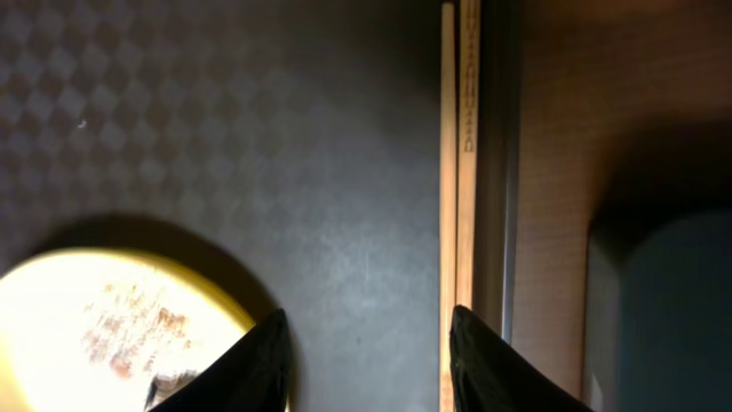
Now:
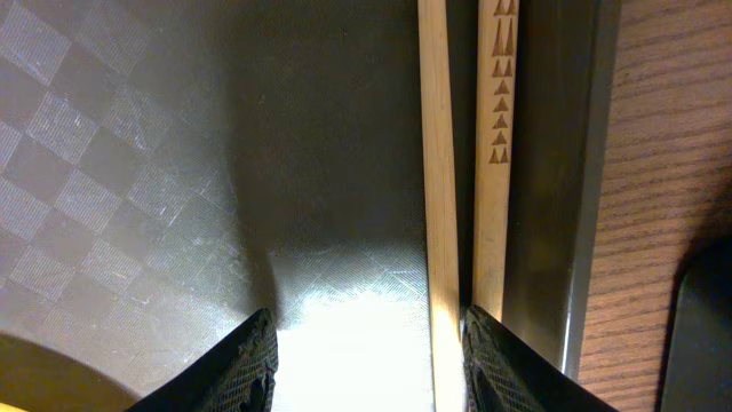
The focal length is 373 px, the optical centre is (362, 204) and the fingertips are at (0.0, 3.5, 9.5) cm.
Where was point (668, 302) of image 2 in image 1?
[584, 250]
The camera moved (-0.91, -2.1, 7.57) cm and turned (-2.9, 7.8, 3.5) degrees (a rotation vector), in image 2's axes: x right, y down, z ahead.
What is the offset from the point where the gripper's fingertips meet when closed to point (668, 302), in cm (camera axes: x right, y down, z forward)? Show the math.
In image 1: (584, 250)
Lens distortion: small
With the camera's turn undone = (584, 250) rotated by (2.9, -7.8, -3.5) degrees = (521, 217)
Disparity in x = 521 − 668 = -147 px
Pixels from centre = 521 − 362 = 159 px
Depth = (focal length × move right − pixels from centre × move ahead) / disparity = (373 × (-0.91) − 159 × 7.57) / (-147) = (-339.43 − 1203.63) / (-147) = -1543.06 / (-147) = 10.5 cm
Right of the camera = (x − centre x) × depth / focal length = (668 − 362) × 10.5 / 373 = 8.6 cm
Down from the camera = (y − centre y) × depth / focal length = (302 − 204) × 10.5 / 373 = 2.8 cm
From the fingertips = (right, down, depth) − fingertips = (8.6, 2.8, 10.5) − (0.0, 3.5, 9.5) = (8.6, -0.7, 1.0) cm
Between the fingers? no
